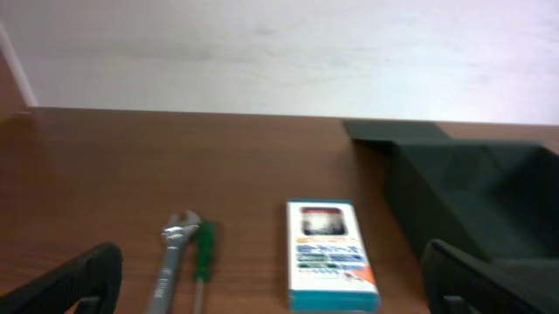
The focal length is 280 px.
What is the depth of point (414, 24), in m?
0.522
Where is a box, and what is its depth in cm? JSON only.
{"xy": [333, 286], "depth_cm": 24.8}
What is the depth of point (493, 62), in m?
0.556
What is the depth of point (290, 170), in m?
0.436
